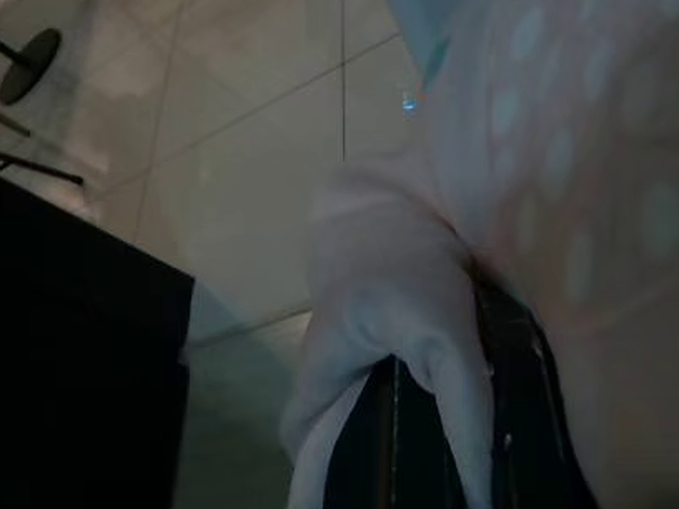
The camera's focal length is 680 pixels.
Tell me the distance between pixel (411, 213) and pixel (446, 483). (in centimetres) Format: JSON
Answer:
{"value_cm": 5.2}
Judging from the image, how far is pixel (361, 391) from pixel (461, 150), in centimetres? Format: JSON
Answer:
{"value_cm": 4.9}
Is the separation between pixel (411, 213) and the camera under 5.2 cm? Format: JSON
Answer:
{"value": false}
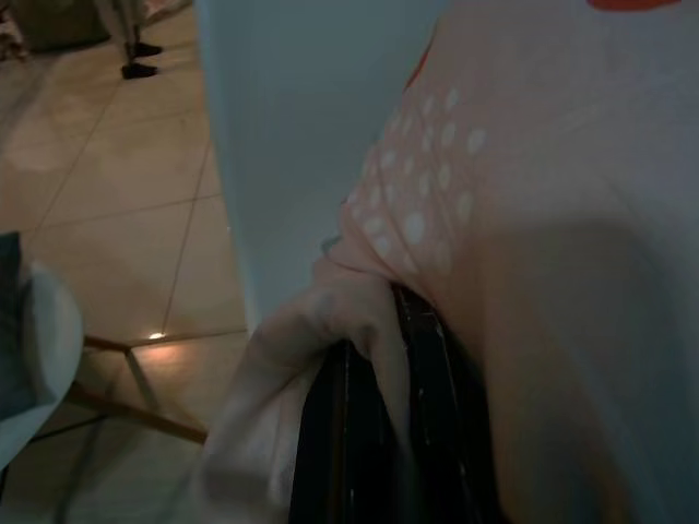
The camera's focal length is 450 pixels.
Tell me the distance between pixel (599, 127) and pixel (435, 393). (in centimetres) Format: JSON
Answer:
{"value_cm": 5.0}
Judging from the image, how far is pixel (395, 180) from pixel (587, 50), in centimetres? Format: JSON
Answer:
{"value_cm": 5.3}
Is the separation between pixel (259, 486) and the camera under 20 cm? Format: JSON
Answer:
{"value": true}
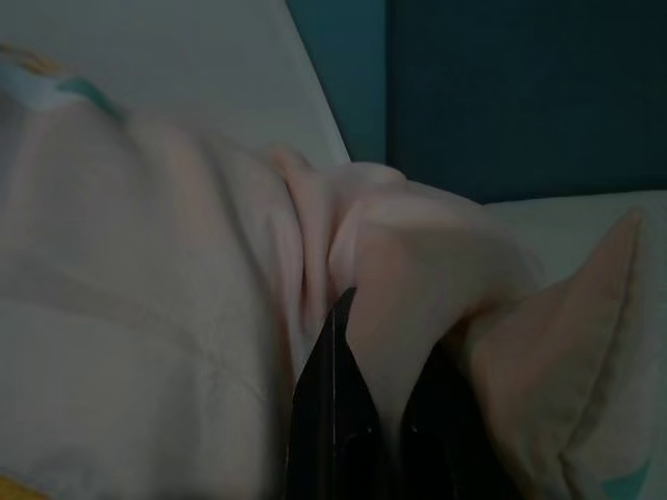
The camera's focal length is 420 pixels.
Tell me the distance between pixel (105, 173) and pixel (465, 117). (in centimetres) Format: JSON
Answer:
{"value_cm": 39.3}
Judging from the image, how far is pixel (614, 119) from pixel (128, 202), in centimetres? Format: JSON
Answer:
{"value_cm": 47.4}
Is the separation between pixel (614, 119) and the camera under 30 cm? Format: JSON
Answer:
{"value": false}
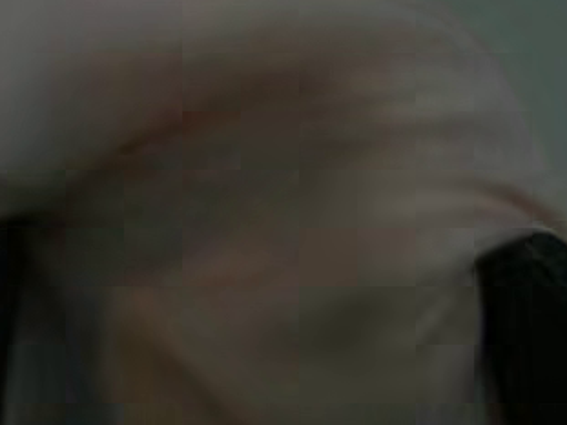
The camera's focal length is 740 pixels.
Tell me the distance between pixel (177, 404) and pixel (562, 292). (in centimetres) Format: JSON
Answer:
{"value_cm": 4.7}
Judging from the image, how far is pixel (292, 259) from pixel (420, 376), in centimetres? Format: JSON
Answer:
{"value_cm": 2.1}
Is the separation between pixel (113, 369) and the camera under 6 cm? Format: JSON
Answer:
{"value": false}
